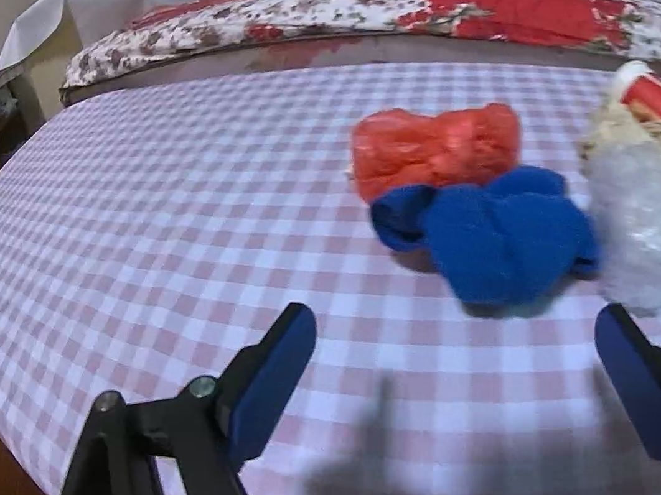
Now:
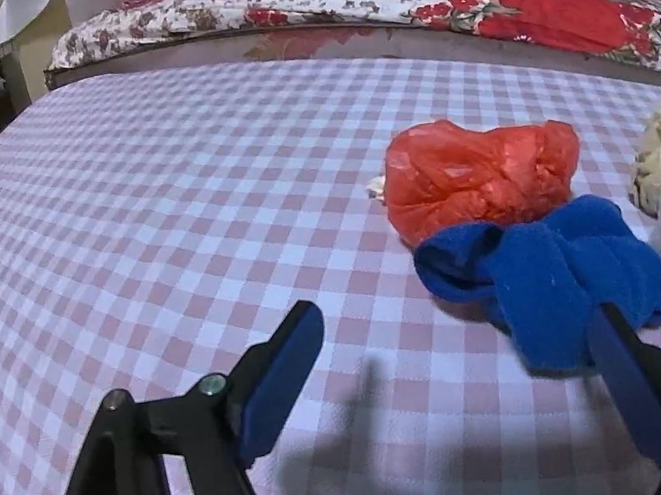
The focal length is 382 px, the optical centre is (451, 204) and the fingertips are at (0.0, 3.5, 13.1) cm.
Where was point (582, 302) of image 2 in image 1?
[497, 242]
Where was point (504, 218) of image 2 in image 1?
[448, 185]
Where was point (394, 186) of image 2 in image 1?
[359, 165]
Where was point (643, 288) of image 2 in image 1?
[561, 236]
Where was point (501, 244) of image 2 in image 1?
[434, 200]
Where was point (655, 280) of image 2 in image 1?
[573, 229]
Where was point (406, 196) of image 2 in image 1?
[367, 171]
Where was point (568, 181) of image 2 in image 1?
[514, 156]
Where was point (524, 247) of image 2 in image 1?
[452, 201]
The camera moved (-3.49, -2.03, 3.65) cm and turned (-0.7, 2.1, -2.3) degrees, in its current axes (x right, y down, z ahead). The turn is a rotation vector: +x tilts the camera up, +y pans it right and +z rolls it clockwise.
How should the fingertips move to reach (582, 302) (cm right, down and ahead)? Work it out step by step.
Match in image 1: (497, 242)
Lens distortion: too large to triangulate
Depth by eye ≈ 13.0 cm
Right of the camera ≈ 4.8 cm
Down from the camera ≈ 3.6 cm
Offset = (right, down, depth) - fingertips = (4.8, 3.6, 13.0) - (0.0, 3.5, 13.1) = (4.8, 0.1, -0.1) cm
Between the fingers? maybe
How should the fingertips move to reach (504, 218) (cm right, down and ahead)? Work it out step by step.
Match in image 1: (448, 185)
Lens distortion: small
With the camera's turn undone = (448, 185) rotated by (0.7, -2.1, 2.3) degrees = (435, 180)
Parallax in x = 435 - 504 = -69 px
Pixels from centre = 435 - 451 = -16 px
Depth = (focal length * move right - pixels from centre * move ahead) / parallax = (382 * (-3.49) - (-16) * 3.65) / (-69) = (-1333.18 - (-58.4)) / (-69) = -1274.78 / (-69) = 18.5 cm
Right of the camera = (x - centre x) * depth / focal length = (504 - 451) * 18.5 / 382 = 2.6 cm
Down from the camera = (y - centre y) * depth / focal length = (218 - 204) * 18.5 / 382 = 0.7 cm
Offset = (right, down, depth) - fingertips = (2.6, 0.7, 18.5) - (0.0, 3.5, 13.1) = (2.6, -2.8, 5.4) cm
Between the fingers? no
